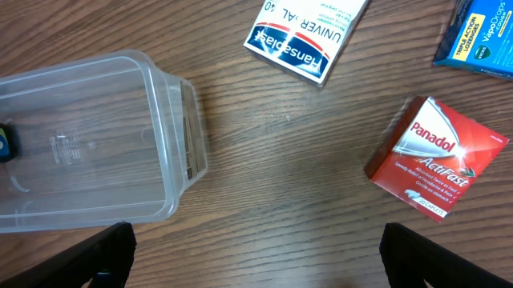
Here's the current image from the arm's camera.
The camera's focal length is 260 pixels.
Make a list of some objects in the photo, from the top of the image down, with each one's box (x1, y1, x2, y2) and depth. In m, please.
1. white blue Hansaplast box: [434, 0, 513, 79], 0.202 m
2. white blue Hansaplast box: [244, 0, 369, 87], 0.222 m
3. clear plastic container: [0, 50, 207, 233], 0.318 m
4. red Panadol box: [365, 98, 509, 222], 0.217 m

